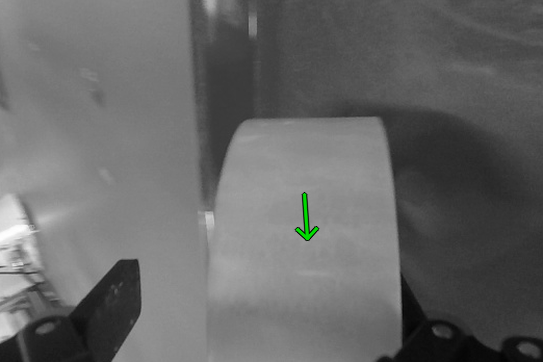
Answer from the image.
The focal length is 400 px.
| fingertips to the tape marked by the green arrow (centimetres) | 5.5 |
